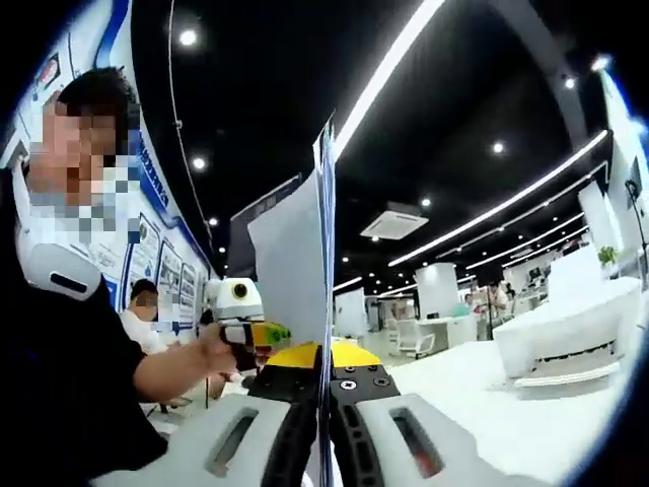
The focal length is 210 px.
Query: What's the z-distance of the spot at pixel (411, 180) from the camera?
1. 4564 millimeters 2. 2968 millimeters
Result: 2
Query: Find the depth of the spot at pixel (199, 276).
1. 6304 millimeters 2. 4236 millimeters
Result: 2
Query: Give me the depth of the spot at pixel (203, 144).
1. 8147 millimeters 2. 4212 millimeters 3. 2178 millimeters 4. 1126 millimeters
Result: 3
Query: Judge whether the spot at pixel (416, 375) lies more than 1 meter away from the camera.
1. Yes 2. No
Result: 2
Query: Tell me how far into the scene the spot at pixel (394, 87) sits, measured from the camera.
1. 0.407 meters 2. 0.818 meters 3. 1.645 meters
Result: 3
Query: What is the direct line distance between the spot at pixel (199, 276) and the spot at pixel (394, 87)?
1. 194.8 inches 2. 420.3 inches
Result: 1
